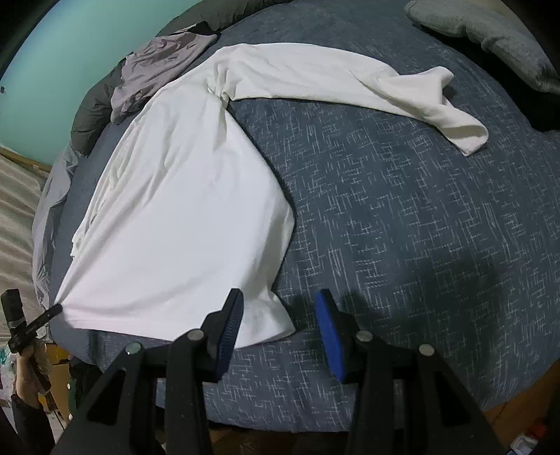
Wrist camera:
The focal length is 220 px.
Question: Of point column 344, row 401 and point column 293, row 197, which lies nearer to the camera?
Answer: point column 344, row 401

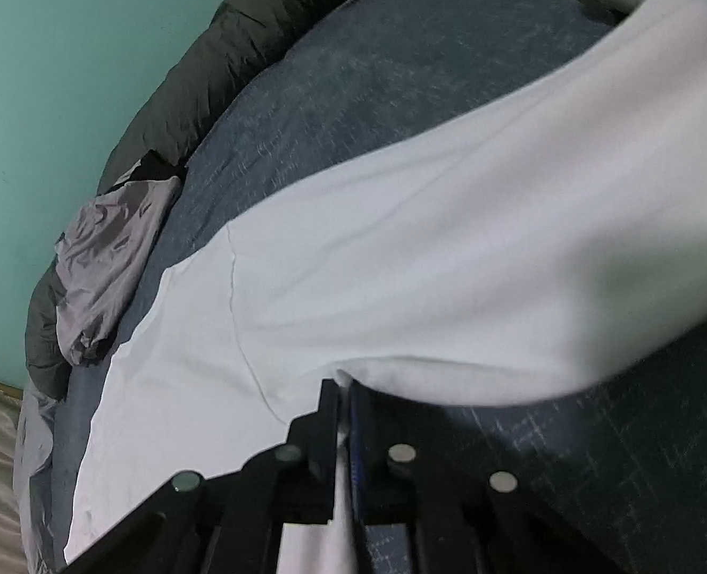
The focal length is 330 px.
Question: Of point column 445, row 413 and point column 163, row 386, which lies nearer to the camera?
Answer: point column 445, row 413

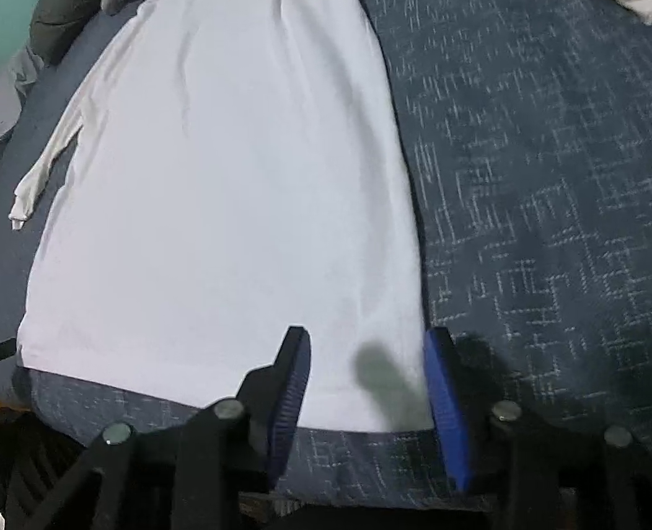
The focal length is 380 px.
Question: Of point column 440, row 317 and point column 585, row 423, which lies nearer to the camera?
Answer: point column 585, row 423

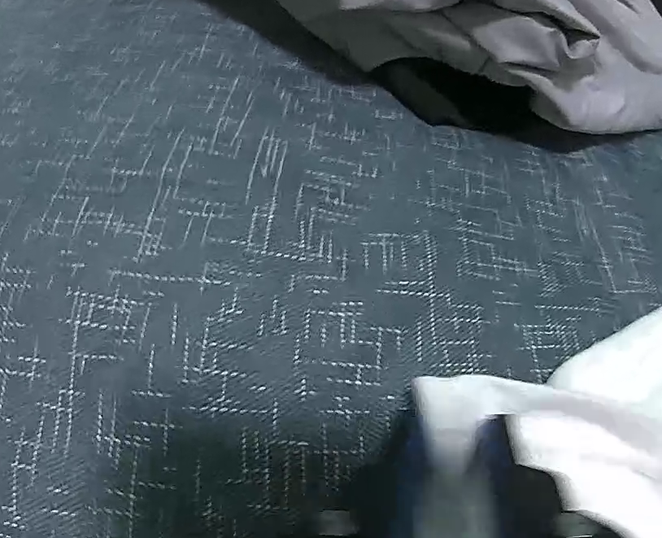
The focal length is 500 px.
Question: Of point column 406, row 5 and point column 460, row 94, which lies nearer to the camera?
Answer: point column 406, row 5

